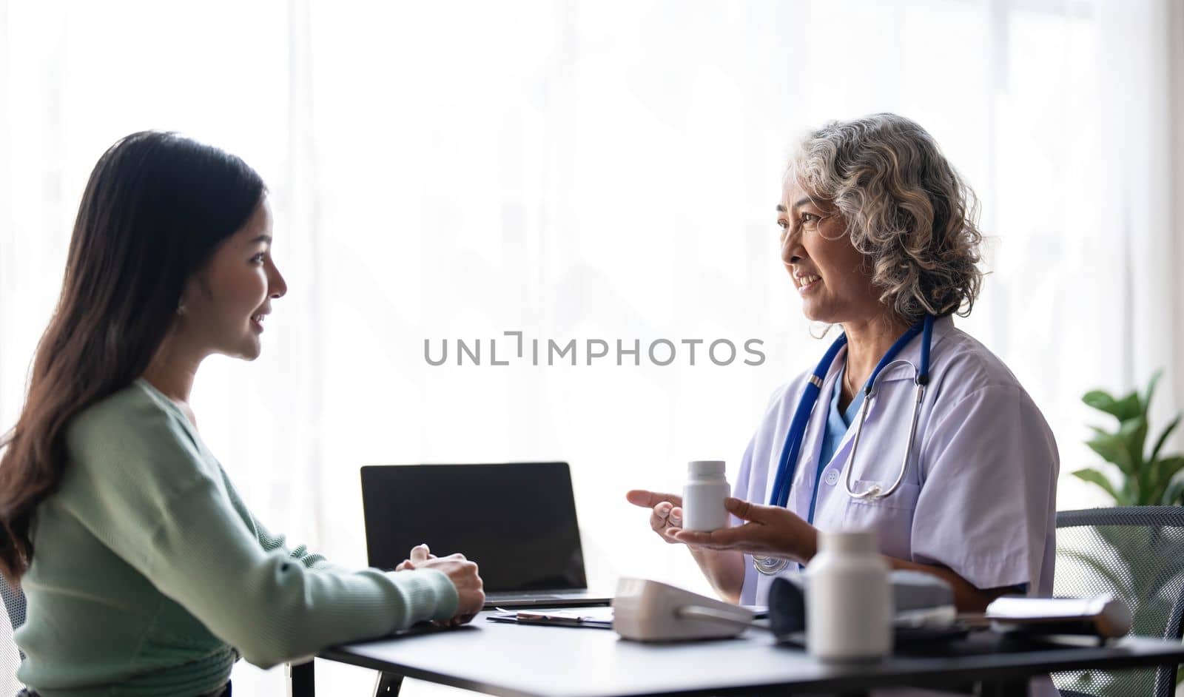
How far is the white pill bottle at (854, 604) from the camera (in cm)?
95.6
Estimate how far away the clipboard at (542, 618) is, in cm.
150.5
